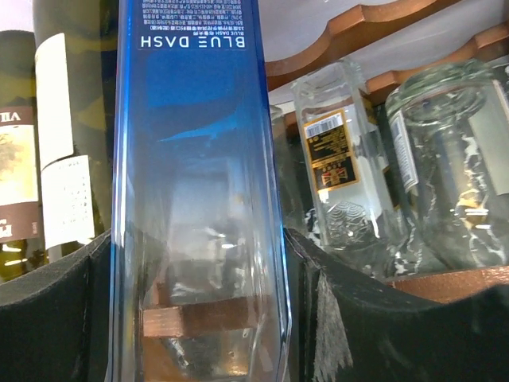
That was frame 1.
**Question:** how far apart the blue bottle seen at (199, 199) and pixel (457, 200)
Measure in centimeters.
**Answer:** 30.3 cm

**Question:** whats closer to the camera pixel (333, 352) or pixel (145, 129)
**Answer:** pixel (333, 352)

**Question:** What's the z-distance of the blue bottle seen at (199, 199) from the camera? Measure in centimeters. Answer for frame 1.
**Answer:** 11.9 cm

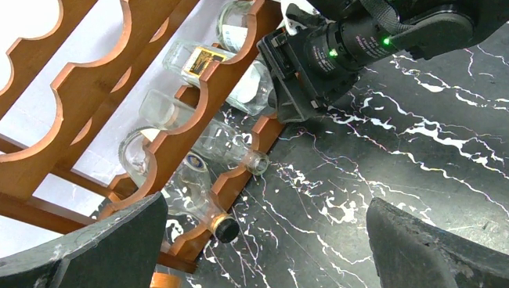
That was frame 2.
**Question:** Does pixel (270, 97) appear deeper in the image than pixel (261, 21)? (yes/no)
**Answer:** yes

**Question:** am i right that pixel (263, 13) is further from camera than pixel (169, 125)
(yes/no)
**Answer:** no

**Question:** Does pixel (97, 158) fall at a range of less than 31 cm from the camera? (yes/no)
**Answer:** no

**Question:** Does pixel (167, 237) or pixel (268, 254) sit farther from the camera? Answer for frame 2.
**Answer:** pixel (167, 237)

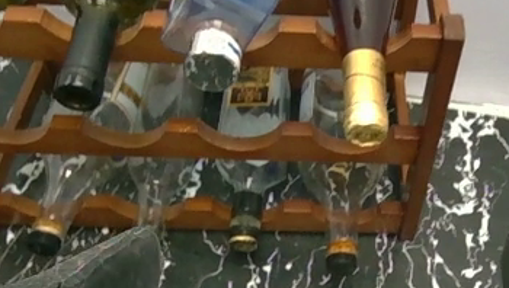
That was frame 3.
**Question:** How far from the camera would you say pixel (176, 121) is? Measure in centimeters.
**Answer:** 55.0 cm

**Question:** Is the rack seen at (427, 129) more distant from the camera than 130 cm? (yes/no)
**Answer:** no

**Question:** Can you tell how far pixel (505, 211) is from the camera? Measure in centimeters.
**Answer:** 64.9 cm

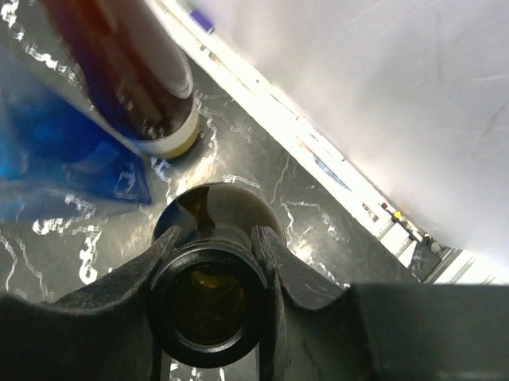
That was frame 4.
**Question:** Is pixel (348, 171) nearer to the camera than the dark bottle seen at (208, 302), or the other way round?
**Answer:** the dark bottle seen at (208, 302)

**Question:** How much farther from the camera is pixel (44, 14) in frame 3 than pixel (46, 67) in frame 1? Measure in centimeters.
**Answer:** 28.2 cm

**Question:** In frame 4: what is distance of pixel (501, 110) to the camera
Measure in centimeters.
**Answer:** 20.2 cm

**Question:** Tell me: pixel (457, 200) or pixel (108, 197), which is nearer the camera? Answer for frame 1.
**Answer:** pixel (108, 197)

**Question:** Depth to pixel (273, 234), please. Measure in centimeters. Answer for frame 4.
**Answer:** 13.4 cm

